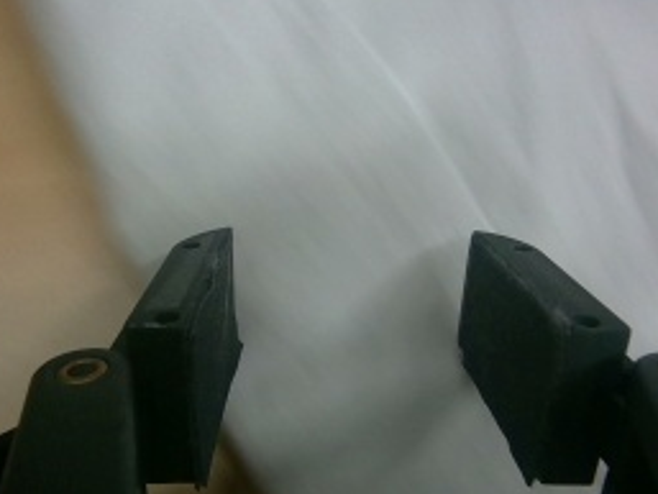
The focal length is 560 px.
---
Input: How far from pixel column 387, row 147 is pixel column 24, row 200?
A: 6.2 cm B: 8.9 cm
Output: B
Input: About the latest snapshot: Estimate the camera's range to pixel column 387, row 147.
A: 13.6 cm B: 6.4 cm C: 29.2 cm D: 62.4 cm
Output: A
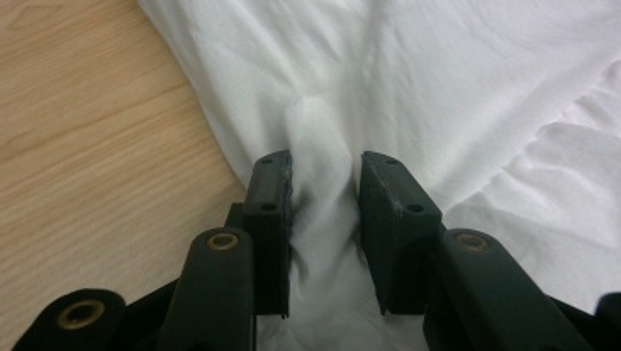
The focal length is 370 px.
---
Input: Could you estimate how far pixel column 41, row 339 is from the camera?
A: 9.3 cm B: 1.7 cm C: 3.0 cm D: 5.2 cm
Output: D
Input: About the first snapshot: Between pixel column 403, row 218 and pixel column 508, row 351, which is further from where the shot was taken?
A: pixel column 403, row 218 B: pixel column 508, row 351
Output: A
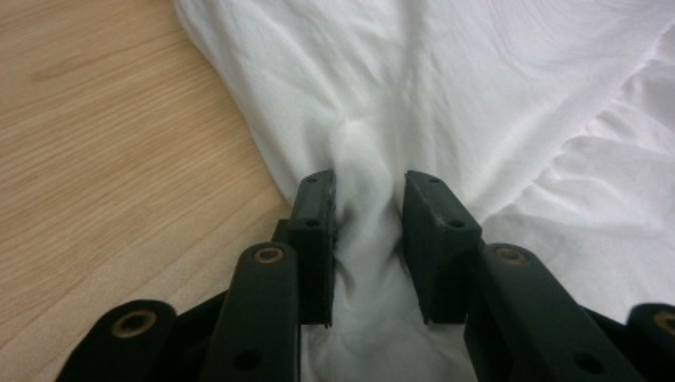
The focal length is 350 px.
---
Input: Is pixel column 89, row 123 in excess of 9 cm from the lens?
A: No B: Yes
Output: B
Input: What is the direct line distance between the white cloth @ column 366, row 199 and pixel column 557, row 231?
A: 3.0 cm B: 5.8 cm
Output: B
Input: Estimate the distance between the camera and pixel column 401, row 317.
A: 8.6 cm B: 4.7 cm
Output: A
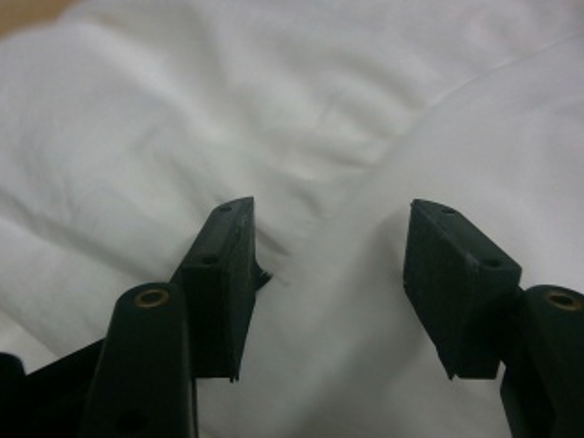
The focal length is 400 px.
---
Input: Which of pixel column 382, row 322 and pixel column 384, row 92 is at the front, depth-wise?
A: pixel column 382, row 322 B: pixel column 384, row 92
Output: A
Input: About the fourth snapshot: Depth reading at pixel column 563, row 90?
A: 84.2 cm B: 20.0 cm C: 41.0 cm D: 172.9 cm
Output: B
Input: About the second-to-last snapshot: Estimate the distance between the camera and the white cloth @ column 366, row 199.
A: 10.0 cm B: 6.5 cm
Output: A
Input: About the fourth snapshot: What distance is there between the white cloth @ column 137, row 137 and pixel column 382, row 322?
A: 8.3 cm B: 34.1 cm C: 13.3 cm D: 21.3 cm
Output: C
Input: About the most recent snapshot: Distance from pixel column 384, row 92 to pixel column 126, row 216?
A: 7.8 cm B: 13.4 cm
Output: B
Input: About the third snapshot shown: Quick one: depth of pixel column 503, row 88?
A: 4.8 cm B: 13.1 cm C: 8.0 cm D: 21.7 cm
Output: B
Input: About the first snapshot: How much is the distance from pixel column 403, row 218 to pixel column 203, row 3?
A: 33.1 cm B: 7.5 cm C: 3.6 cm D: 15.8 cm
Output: B
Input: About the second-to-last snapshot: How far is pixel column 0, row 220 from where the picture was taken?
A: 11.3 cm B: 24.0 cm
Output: A
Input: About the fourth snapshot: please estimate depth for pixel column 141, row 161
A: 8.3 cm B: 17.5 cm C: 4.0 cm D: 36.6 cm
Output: B
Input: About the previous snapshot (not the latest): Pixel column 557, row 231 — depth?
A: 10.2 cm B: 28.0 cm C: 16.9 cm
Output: A
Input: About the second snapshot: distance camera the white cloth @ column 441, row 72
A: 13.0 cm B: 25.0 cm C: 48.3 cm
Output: A
